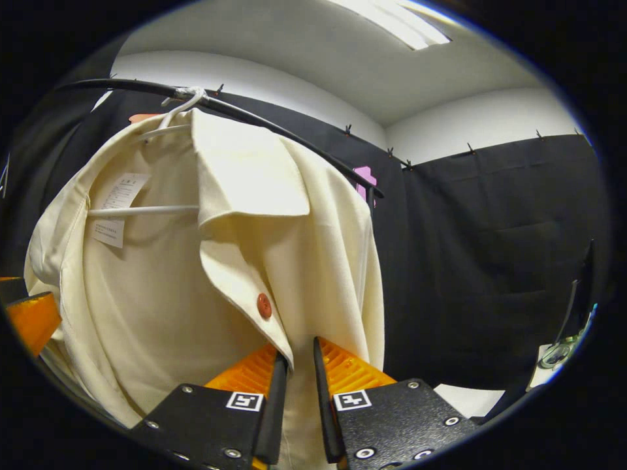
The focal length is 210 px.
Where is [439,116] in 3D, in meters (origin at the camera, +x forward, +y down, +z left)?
(1.788, -1.618, -1.558)

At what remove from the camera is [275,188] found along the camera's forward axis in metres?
0.122

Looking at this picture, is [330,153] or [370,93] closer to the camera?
[330,153]

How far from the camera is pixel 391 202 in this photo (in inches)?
49.32

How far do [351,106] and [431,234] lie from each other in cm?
218.5

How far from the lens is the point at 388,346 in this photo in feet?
3.567

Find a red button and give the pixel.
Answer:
[264,305]

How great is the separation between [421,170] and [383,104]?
5.043 ft

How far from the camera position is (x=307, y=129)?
103.0 centimetres

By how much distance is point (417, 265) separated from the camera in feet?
3.922

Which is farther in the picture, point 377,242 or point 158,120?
point 377,242

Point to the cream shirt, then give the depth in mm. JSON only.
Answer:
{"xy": [190, 261], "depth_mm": 158}

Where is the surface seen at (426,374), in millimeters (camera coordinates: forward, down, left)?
(844, 931, -707)

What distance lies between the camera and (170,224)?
0.533 feet

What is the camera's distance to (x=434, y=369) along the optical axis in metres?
0.832

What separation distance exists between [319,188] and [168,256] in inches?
5.87

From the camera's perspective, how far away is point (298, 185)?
13.1 centimetres

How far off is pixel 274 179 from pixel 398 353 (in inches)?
54.03

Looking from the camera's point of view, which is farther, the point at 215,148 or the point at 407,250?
the point at 407,250
